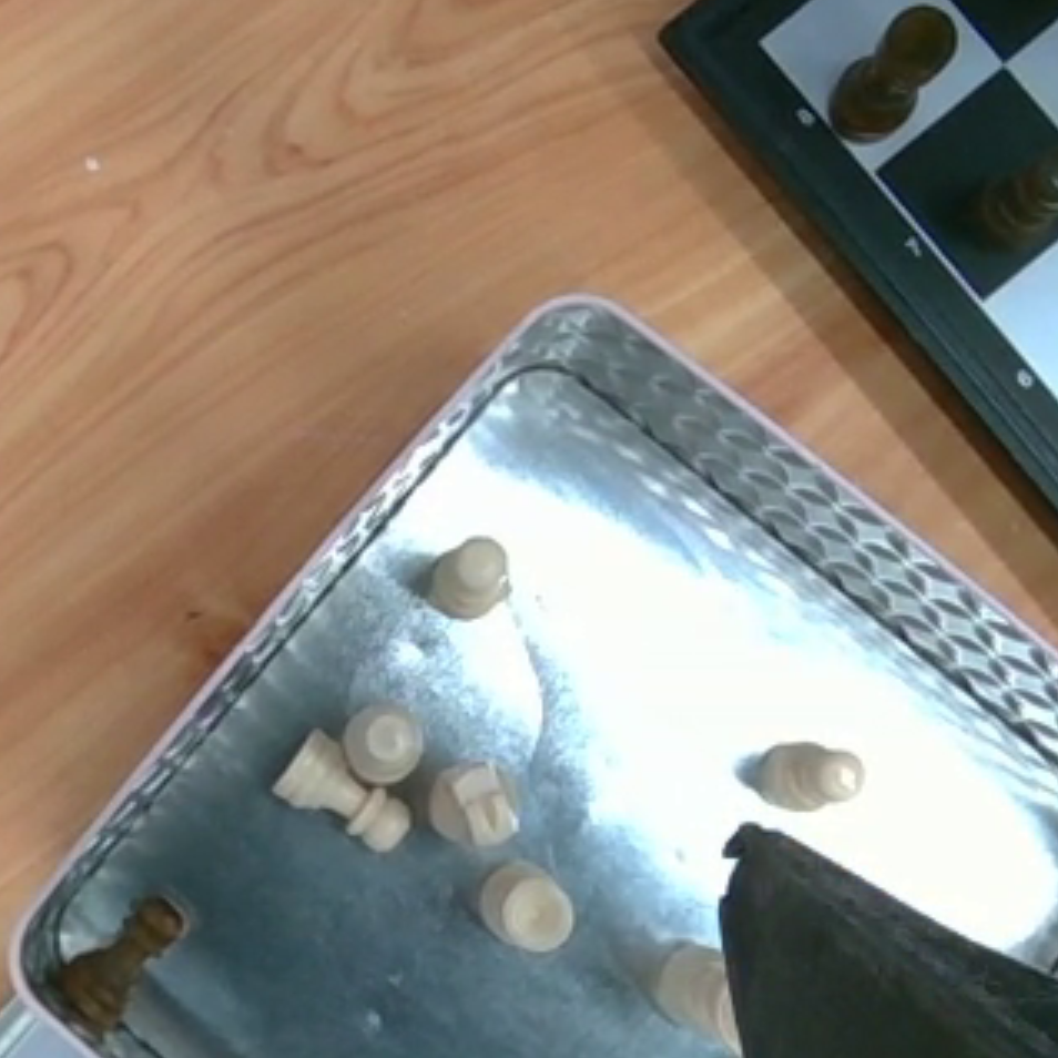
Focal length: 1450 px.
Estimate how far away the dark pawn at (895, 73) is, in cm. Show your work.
Real span ≈ 3.1 cm
Edges: (839, 134), (948, 17)
Span in the image = √((948 - 839)² + (134 - 17)²) = 160 px
Depth = focal length × real span / span in the image = 1450 × 3.1 / 160 = 28.1 cm
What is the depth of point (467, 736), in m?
0.311
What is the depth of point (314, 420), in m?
0.322
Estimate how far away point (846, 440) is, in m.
0.318
